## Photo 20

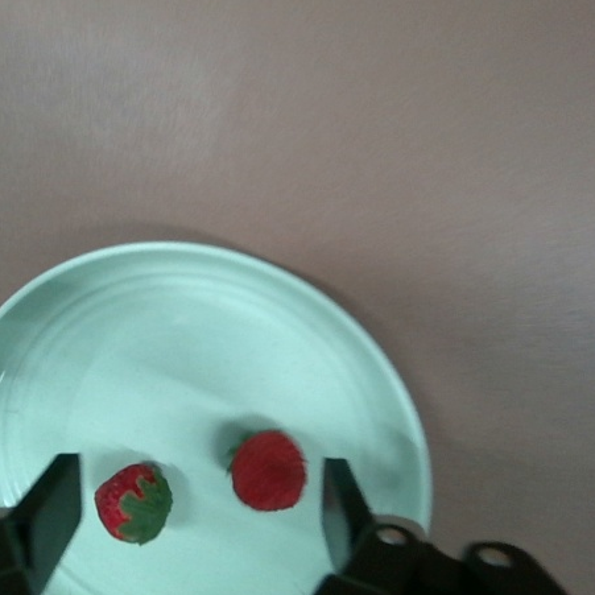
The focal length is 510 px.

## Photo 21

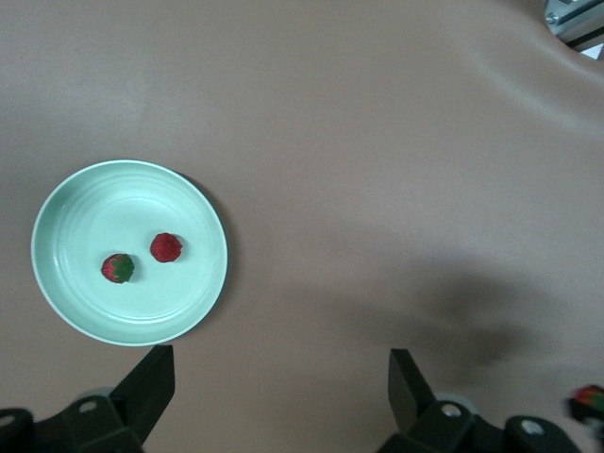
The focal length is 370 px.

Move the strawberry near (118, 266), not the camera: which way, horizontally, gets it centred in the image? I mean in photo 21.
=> right
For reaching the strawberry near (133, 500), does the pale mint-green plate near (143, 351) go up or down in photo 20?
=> down
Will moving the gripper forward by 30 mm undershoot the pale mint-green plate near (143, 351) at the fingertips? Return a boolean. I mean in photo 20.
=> true
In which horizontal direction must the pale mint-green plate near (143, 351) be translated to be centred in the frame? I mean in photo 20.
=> right
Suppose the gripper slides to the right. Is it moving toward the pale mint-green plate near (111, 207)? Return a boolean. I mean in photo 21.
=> false
